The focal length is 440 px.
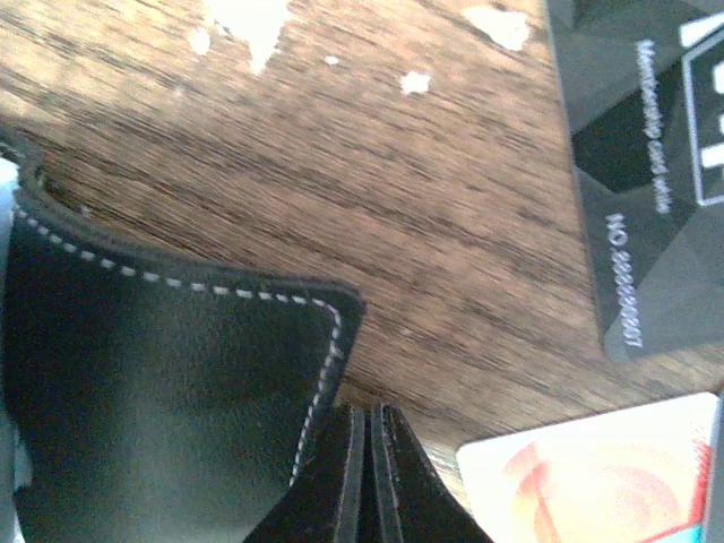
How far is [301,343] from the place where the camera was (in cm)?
8.3

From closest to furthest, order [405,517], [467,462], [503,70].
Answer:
1. [405,517]
2. [503,70]
3. [467,462]

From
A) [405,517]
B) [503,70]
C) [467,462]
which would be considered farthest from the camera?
[467,462]

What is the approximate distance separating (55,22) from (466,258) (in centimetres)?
8.7

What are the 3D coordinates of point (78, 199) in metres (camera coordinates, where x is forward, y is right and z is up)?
(0.089, -0.057, 0.015)

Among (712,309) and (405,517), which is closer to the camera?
(405,517)

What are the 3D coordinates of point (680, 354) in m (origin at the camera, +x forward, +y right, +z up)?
(0.086, 0.063, -0.016)

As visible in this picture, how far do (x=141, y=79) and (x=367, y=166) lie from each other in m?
0.045

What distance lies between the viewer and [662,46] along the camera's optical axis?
7.2 centimetres

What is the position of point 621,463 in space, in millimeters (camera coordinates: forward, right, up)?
(94, 56, -41)

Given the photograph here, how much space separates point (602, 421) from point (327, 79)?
0.088 metres

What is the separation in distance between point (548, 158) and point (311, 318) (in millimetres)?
51

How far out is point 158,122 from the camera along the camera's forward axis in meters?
0.083

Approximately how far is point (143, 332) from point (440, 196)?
0.198ft

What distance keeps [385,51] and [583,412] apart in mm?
81

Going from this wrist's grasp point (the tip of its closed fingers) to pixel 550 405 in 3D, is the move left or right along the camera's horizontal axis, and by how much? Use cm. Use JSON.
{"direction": "right", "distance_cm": 3.8}

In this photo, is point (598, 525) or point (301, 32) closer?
point (301, 32)

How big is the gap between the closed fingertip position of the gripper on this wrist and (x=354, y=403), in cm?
0.6

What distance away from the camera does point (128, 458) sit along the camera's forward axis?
0.088 metres

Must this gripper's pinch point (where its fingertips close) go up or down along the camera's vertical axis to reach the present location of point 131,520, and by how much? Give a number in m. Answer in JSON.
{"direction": "down", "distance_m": 0.019}

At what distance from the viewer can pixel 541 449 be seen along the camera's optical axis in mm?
95

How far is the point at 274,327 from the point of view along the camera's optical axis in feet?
0.268

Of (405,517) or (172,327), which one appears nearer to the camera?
(405,517)

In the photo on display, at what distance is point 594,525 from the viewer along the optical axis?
99mm

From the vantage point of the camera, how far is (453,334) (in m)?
0.089

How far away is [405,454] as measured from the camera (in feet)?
0.229

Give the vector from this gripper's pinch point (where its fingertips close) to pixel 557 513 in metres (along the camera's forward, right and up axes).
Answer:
(0.004, 0.043, -0.020)
